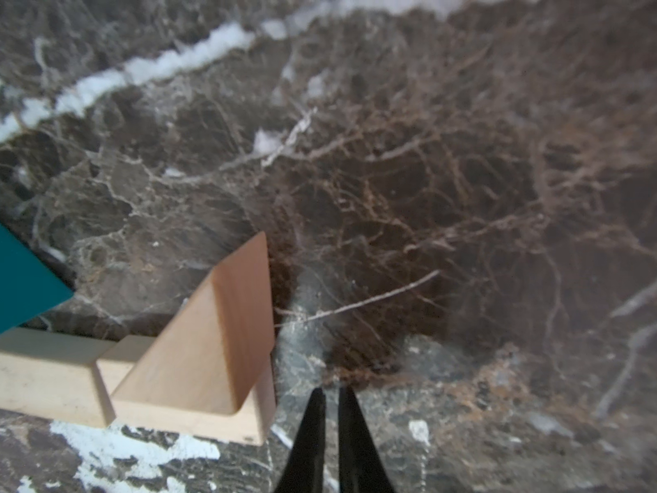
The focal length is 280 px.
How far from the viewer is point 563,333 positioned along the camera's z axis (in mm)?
83

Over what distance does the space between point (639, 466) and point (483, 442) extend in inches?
1.96

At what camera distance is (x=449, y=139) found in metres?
0.072

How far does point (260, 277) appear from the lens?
0.085 metres

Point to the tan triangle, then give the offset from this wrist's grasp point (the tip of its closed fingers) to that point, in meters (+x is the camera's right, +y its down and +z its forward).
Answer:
(203, 354), offset (-0.032, -0.026, -0.027)

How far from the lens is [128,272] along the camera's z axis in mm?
103

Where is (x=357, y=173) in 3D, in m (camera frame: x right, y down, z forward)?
(0.008, -0.019, 0.078)

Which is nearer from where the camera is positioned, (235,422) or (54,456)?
(235,422)

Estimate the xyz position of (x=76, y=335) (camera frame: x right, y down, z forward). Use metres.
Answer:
(-0.106, 0.035, 0.116)

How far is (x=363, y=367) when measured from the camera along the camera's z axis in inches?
3.88

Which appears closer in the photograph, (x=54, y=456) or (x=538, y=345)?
(x=538, y=345)

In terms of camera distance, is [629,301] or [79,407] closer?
[629,301]

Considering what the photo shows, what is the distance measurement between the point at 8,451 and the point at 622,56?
30.4 centimetres

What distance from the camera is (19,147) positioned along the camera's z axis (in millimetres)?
94

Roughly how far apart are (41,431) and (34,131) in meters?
0.148

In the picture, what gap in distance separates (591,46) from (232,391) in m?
0.114

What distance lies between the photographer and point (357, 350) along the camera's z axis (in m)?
0.096

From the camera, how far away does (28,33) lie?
0.082 metres
